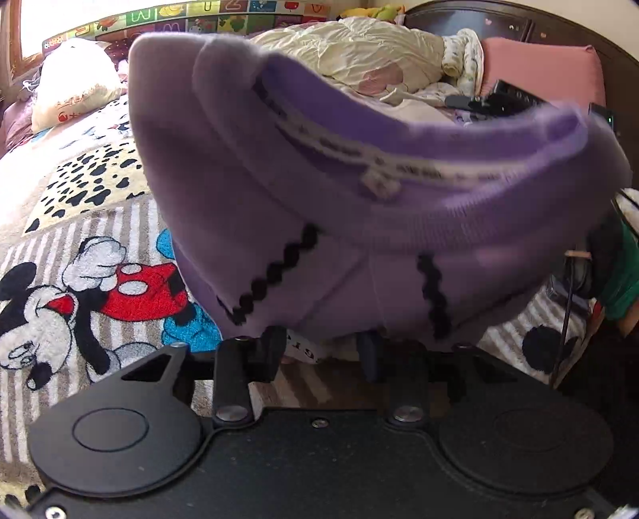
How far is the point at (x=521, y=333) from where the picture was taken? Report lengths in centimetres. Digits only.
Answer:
21.1
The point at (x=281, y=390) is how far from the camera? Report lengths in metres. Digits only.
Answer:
0.168
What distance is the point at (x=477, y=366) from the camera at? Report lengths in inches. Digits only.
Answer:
3.1
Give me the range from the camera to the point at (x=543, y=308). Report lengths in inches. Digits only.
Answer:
9.1
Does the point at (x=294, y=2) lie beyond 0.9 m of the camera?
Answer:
yes
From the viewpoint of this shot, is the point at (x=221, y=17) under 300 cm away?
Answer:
yes
